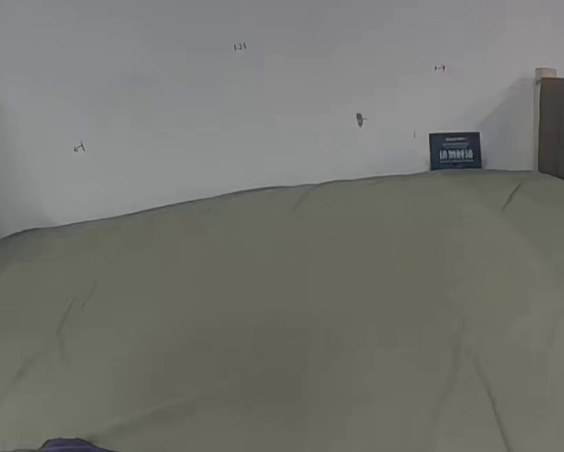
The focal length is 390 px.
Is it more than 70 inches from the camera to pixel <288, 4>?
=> no
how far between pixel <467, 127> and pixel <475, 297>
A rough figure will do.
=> around 35 inches
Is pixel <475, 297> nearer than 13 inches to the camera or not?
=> no
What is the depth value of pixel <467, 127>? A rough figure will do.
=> around 47 inches
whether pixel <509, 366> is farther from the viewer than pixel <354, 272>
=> no
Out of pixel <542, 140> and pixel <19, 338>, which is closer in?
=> pixel <19, 338>
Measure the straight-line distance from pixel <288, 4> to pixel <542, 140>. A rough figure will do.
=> around 35 inches
